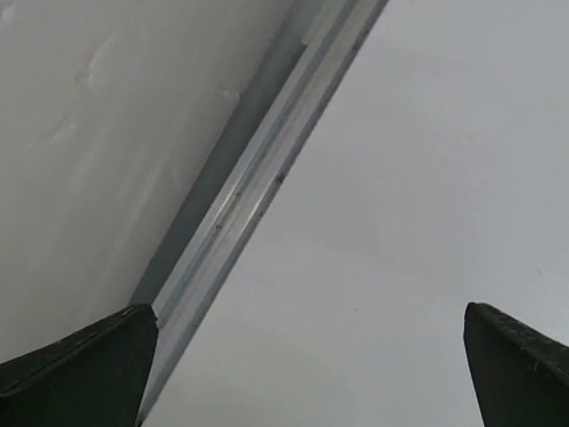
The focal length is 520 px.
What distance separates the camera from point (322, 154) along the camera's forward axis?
0.366 meters

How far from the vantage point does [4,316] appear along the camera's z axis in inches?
12.40

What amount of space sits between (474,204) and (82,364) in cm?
27.5

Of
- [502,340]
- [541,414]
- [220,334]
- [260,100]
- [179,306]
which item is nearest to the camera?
[541,414]

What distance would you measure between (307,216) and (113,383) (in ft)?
0.787

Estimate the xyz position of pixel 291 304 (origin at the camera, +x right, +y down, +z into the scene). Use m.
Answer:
(0.005, 0.059, 0.335)

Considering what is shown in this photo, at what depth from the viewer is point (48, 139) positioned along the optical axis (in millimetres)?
296

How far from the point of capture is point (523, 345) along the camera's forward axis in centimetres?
10.1

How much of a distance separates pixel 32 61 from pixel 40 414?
0.223m

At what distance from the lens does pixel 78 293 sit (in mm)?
369

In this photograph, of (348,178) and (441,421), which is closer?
(441,421)

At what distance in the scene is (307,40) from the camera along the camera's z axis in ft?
1.673

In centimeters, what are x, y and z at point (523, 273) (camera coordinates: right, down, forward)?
(14.6, 3.7, 30.4)

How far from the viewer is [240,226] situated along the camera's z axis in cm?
37.4

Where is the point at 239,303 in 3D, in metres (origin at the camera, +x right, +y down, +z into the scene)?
(-0.030, 0.060, 0.344)

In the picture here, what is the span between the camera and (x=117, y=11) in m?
0.306

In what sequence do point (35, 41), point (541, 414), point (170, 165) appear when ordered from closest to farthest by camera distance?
1. point (541, 414)
2. point (35, 41)
3. point (170, 165)

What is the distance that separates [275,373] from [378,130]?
17.8 centimetres

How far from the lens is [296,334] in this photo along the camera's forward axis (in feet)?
1.072

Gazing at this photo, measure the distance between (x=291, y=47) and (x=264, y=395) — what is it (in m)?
0.321

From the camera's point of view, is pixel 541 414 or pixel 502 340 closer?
pixel 541 414

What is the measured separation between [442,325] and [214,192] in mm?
232

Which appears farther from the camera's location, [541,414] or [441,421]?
[441,421]
